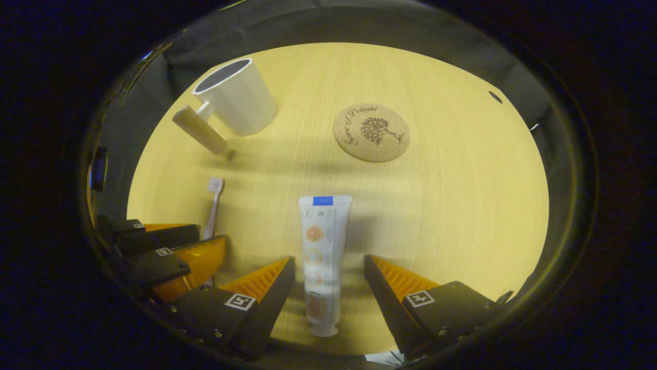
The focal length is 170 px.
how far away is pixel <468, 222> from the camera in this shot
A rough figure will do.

approx. 14 centimetres

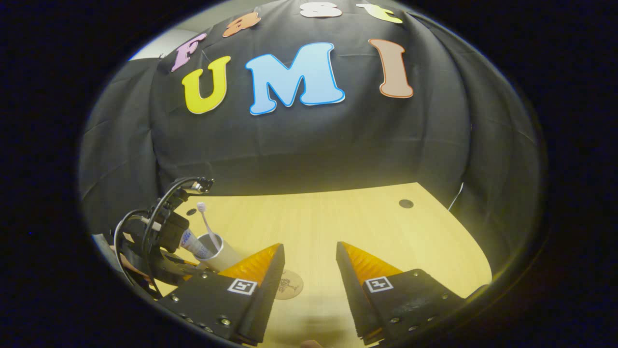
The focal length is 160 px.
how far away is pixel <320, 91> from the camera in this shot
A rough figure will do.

approx. 45 centimetres

